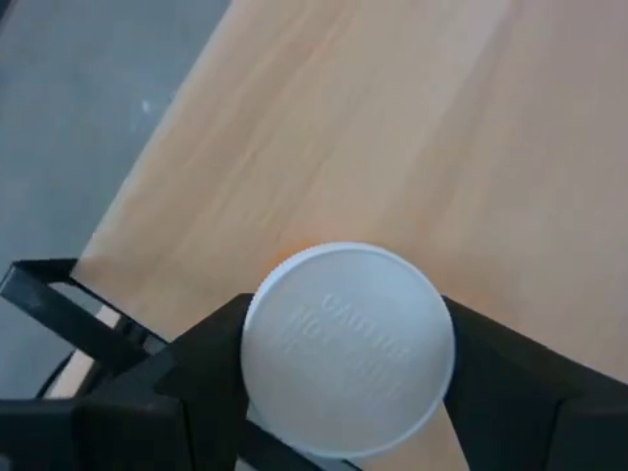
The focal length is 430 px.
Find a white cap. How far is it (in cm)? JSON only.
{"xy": [348, 353], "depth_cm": 8.7}
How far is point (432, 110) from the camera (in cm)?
14.9
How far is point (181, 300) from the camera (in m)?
0.158
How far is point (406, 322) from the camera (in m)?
0.088
